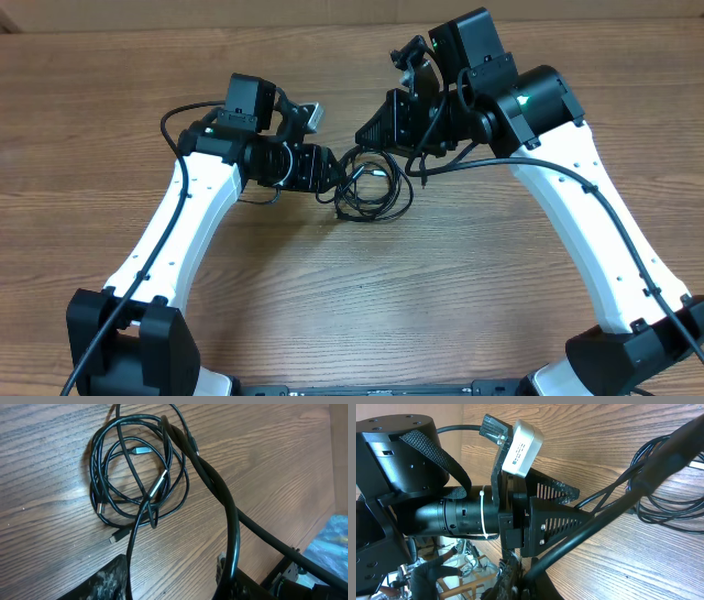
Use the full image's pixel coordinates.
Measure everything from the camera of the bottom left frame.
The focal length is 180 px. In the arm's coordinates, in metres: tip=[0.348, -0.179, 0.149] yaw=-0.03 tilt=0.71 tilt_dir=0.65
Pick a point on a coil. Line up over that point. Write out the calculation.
Coil: pixel (106, 485)
Where the gripper would land: (105, 524)
Offset right in the picture ≈ 0.000 m
Offset up in the picture ≈ 0.050 m
Picture right, in the arm's axes = (cos(yaw), sin(yaw)) = (cos(-0.03), sin(-0.03)) = (1.000, -0.030)
Picture up, in the arm's axes = (-sin(yaw), cos(yaw)) = (0.030, 1.000)
Move = offset right × picture right + offset up × picture up = 0.000 × (1.000, -0.030) + 0.050 × (0.030, 1.000) = (0.002, 0.050) m
New position = tip + move = (0.348, -0.179) + (0.002, 0.050) = (0.350, -0.129) m
Distance to move = √(0.002² + 0.050²) = 0.050 m
Lined up before moving (within 0.02 m)? 0.050 ≥ 0.02, so no
